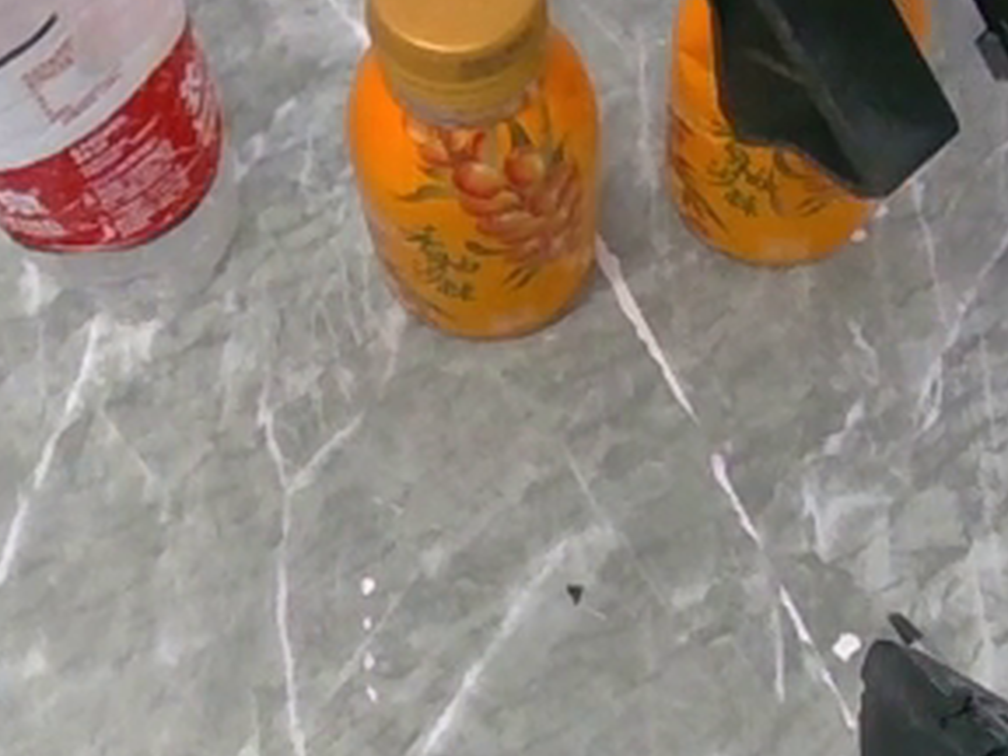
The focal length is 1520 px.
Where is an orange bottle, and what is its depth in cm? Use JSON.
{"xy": [477, 96], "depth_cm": 34.0}
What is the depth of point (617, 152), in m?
0.451
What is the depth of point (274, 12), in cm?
47.4
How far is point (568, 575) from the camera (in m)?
0.408
